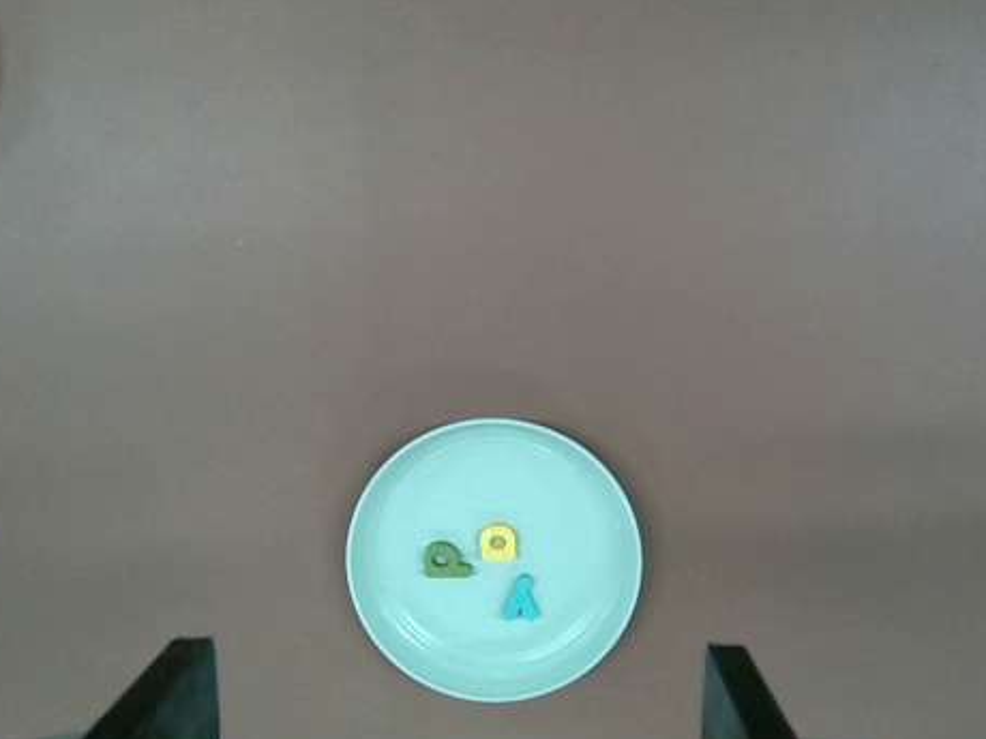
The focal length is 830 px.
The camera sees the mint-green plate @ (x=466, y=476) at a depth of 57.2cm.
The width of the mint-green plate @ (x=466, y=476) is 19.7cm.
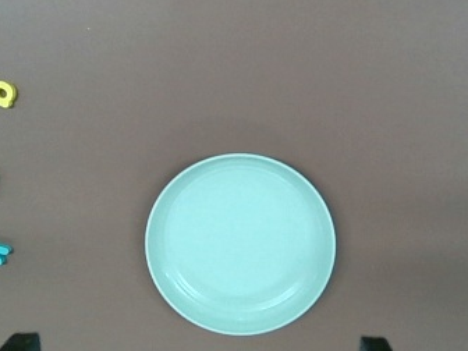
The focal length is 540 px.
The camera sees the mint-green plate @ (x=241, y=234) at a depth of 58.2cm.
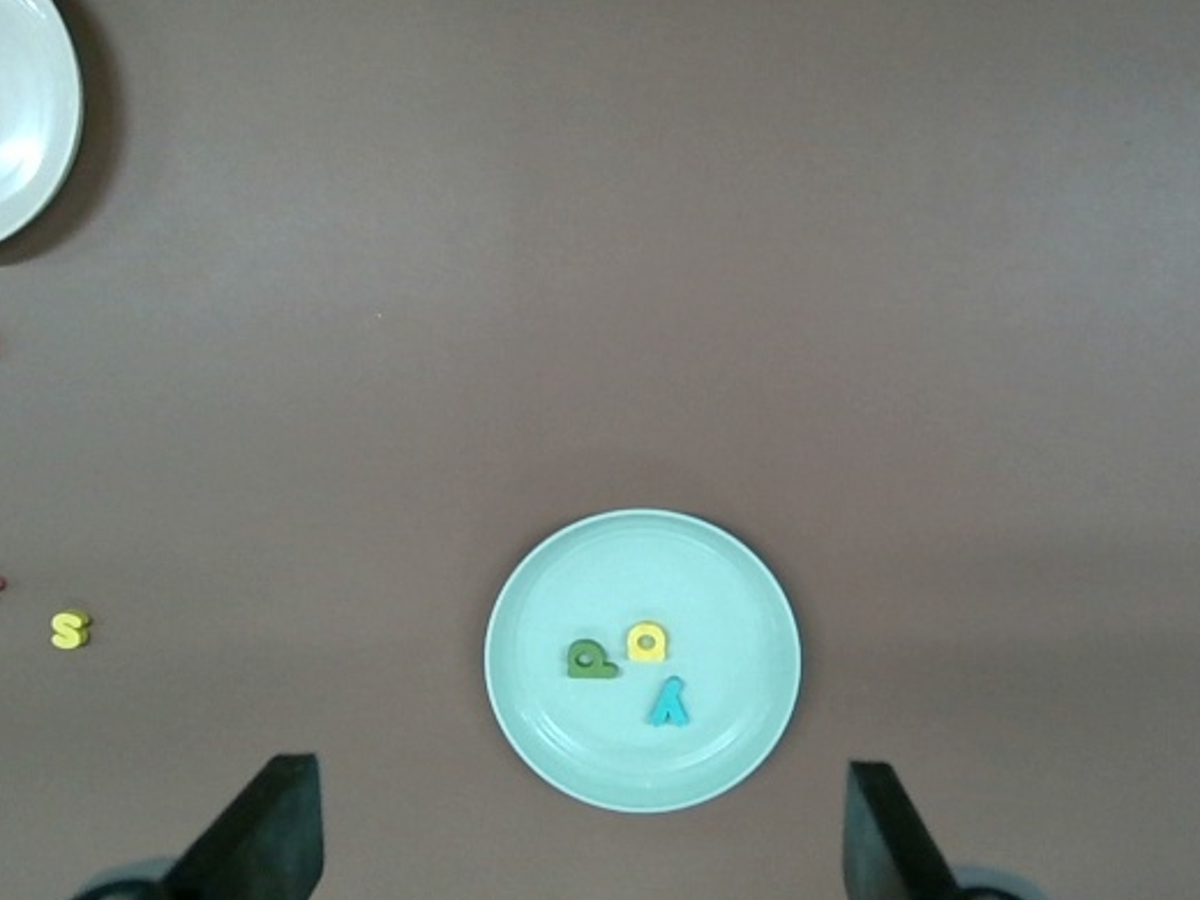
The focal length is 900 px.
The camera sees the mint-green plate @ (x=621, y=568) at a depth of 57.6cm.
